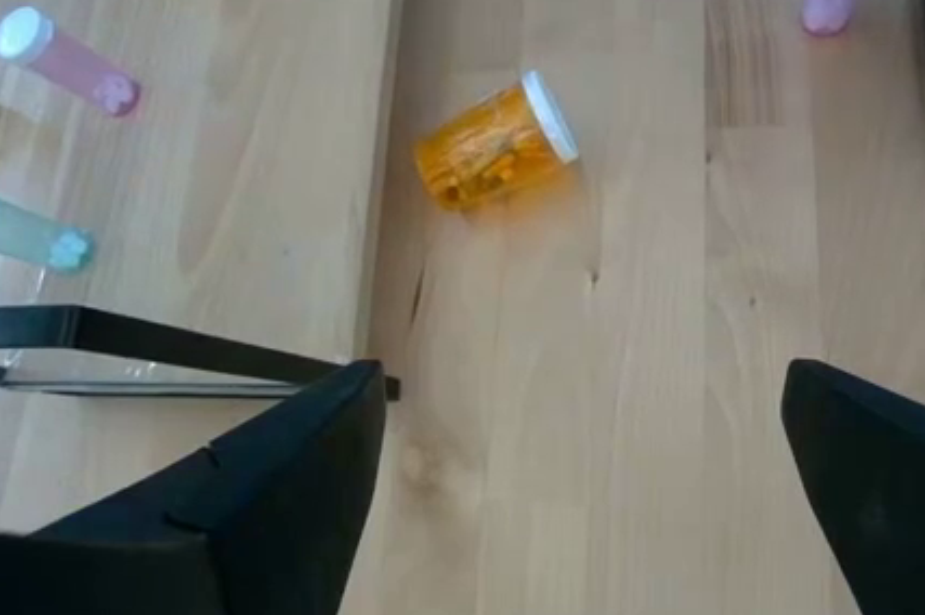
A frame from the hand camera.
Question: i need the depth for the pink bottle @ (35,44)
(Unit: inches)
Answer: 12.7 inches

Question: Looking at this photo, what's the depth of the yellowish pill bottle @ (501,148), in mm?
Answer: 314 millimeters

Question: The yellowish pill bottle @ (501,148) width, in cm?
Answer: 4.3 centimeters

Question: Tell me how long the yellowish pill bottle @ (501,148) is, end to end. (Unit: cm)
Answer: 7.0 centimeters

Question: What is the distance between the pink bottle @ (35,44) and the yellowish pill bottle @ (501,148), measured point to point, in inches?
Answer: 8.8 inches

